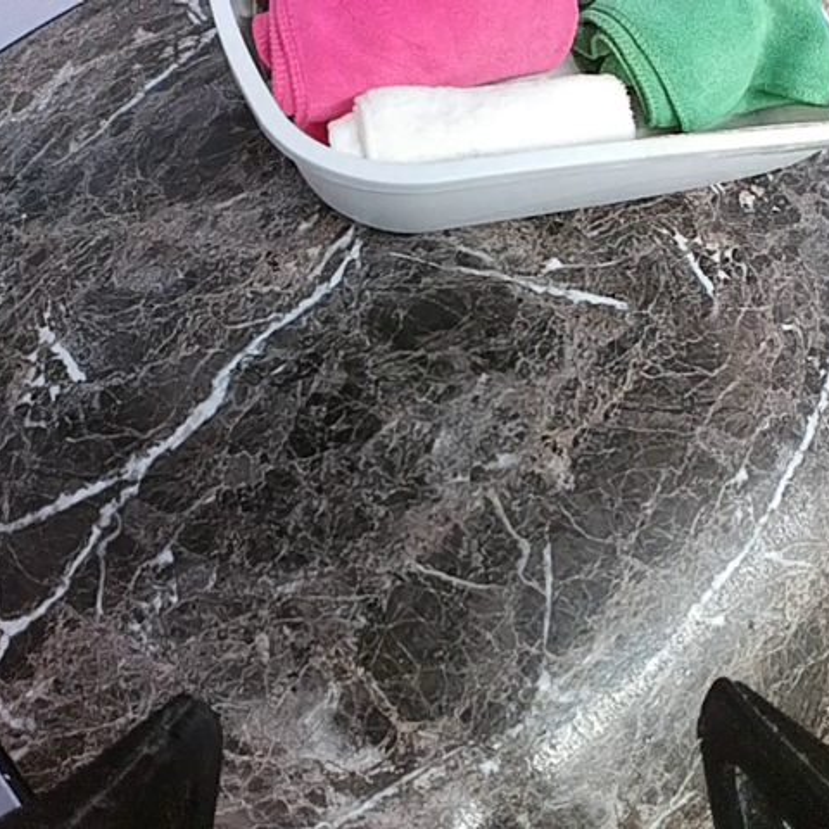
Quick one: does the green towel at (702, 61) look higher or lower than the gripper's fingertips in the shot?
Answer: The green towel at (702, 61) is higher in the shot.
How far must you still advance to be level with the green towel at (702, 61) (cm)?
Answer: About 25.5 cm.
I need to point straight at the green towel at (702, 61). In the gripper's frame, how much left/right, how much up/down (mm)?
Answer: Shift 133 mm to the right and 156 mm up.
